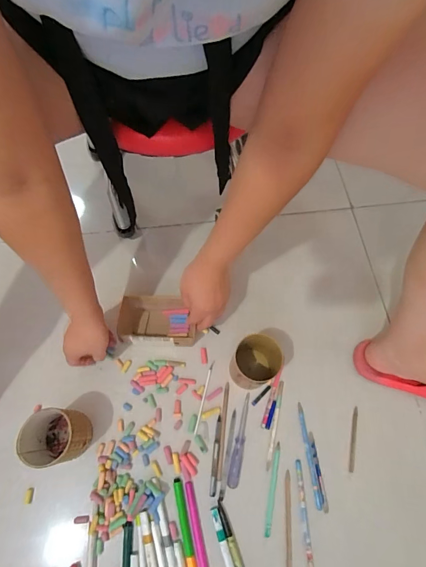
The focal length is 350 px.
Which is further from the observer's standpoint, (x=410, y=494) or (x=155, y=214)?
(x=155, y=214)

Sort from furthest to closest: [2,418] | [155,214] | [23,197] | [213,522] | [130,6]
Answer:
[155,214], [2,418], [213,522], [23,197], [130,6]

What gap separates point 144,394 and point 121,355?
82mm

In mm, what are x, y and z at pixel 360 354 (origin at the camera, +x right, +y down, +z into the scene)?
(276, 134, 641)

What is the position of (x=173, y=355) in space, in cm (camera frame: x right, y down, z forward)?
(-7.5, 13.4, 63.6)

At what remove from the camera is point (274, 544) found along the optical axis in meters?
0.524

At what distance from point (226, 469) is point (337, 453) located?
0.192m

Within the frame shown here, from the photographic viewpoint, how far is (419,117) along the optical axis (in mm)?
335

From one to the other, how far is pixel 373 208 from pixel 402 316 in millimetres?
361

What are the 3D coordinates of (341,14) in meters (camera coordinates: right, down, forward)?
(0.088, -0.183, 0.242)

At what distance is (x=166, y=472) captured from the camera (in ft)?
1.825

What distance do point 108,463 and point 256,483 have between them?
0.246 metres

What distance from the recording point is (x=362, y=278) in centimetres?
71.2

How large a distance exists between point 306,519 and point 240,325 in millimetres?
335

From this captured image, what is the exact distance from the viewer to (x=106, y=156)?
0.468 metres

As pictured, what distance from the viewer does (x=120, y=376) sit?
24.25 inches

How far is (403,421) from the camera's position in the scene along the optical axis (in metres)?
0.613

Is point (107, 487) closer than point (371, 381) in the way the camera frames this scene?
Yes

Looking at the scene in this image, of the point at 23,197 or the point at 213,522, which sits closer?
the point at 23,197

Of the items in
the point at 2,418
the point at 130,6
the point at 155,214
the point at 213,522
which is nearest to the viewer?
the point at 130,6

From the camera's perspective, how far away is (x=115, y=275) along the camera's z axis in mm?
728

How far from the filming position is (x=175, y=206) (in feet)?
2.459

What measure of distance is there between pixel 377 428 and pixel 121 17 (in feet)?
2.193
